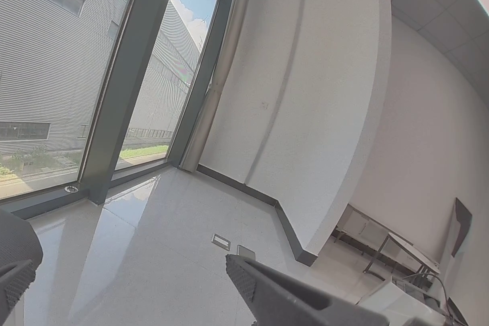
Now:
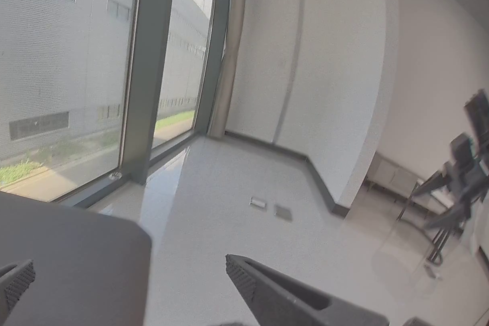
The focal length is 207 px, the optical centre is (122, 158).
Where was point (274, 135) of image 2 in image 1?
[247, 176]
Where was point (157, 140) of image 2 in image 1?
[126, 163]
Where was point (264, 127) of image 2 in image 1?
[237, 167]
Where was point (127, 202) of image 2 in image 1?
[80, 219]
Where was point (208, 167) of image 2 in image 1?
[174, 198]
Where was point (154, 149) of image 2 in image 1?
[119, 170]
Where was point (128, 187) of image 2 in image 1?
[84, 203]
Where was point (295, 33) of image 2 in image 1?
[280, 80]
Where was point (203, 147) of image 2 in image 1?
[173, 178]
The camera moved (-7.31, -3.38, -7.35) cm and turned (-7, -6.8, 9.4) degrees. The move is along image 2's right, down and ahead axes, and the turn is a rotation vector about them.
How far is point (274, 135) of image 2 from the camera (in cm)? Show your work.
Match in image 1: (247, 176)
Lens distortion: too large to triangulate
Depth ≈ 210.3 cm
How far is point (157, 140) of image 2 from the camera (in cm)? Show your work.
Match in image 1: (126, 163)
Lens distortion: small
With the camera's turn undone = (126, 163) rotated by (7, 6.8, -9.4) degrees = (149, 135)
Disparity in x = 149 − 157 = -8 px, too small to triangulate
Depth ≈ 160.5 cm
